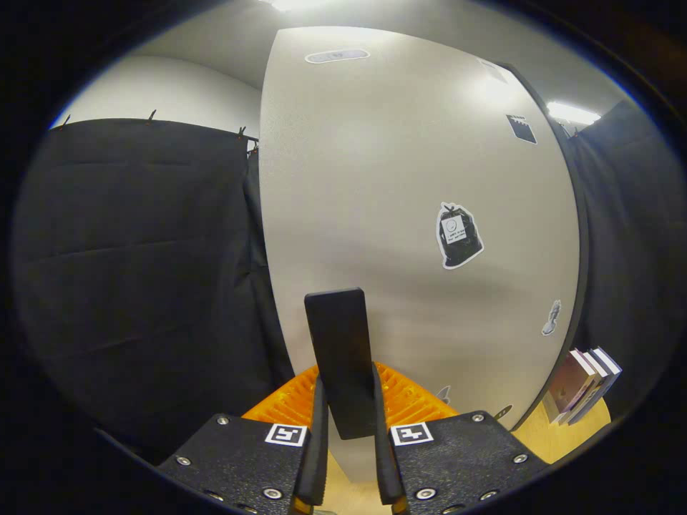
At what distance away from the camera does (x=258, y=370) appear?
1047mm

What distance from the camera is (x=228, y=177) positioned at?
1.116 m

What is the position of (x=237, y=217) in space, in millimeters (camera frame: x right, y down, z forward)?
(-566, -250, 1145)

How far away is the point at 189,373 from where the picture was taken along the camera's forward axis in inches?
29.16

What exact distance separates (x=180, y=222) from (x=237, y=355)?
79.1 centimetres

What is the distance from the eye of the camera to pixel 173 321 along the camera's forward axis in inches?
29.56

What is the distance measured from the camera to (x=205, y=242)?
0.985 meters

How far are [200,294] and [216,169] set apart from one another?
2.464ft

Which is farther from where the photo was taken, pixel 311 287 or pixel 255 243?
pixel 255 243

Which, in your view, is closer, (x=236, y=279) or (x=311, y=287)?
(x=311, y=287)

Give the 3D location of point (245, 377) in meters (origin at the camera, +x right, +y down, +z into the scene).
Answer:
(-0.520, 0.700, 0.985)

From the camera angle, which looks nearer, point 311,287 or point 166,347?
point 311,287

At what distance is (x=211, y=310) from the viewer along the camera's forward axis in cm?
95.7

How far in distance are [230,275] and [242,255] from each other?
13.8 cm

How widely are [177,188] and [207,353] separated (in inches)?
35.68

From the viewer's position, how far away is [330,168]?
5.78 inches

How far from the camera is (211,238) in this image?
3.333 feet
